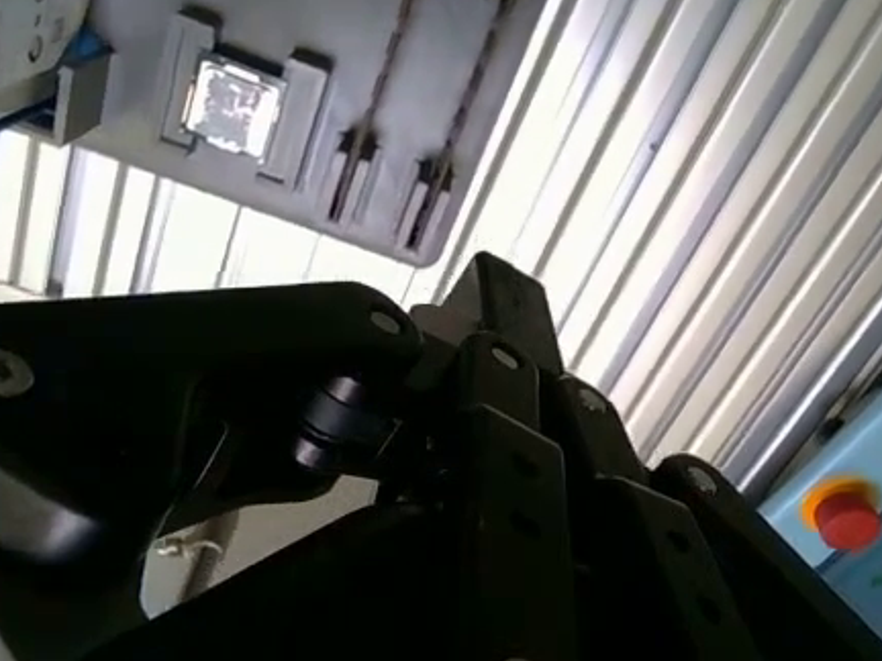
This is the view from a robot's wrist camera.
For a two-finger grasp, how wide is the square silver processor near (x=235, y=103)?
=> I'd put it at 36 millimeters.
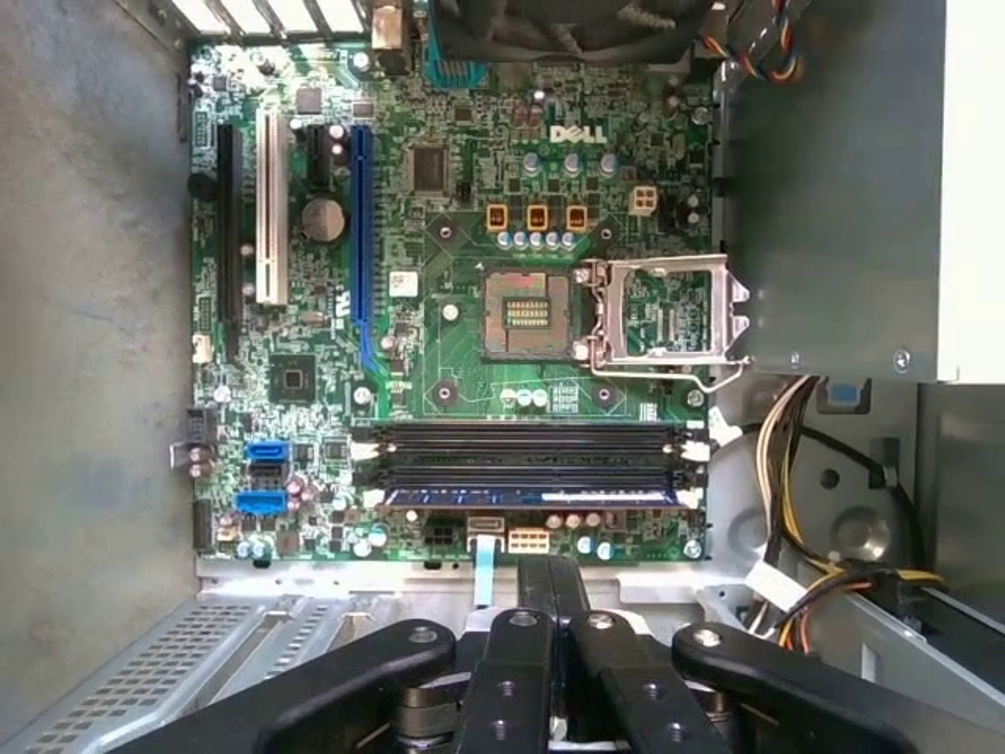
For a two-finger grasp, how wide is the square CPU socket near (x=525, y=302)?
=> I'd put it at 39 millimeters.
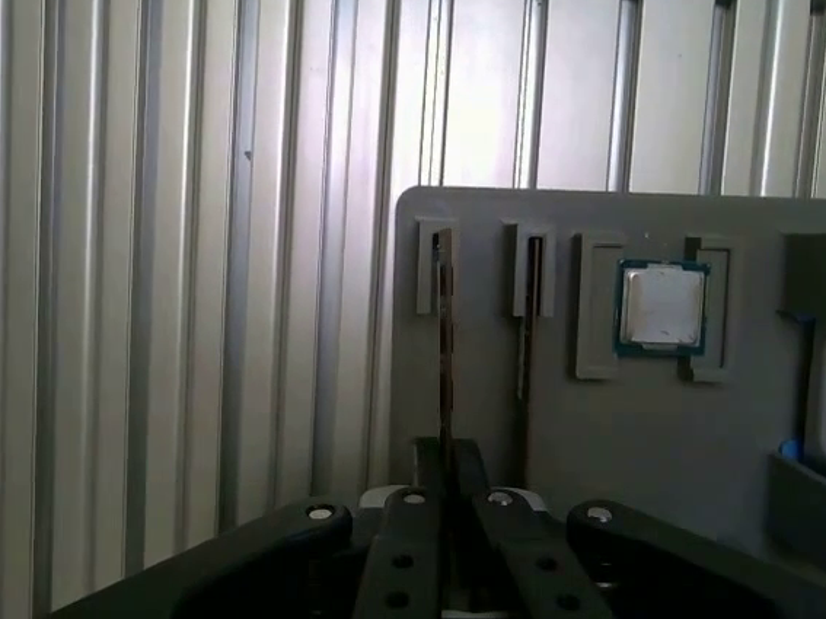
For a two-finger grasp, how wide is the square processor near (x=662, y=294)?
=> I'd put it at 35 millimeters.
